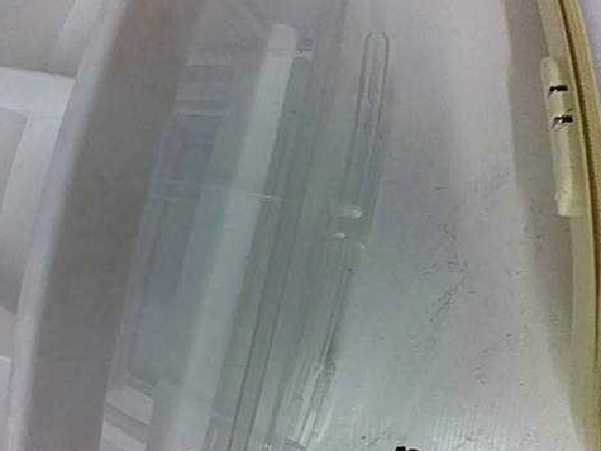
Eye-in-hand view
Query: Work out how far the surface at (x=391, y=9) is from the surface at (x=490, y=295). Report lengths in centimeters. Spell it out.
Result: twenty-two centimetres
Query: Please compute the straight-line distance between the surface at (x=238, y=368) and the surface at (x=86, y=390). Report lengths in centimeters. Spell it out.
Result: twenty-one centimetres
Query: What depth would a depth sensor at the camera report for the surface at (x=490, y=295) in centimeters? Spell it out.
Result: twenty-five centimetres
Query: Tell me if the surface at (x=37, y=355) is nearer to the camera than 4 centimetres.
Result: nope
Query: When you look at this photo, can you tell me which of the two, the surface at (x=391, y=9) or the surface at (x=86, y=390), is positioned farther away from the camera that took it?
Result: the surface at (x=391, y=9)
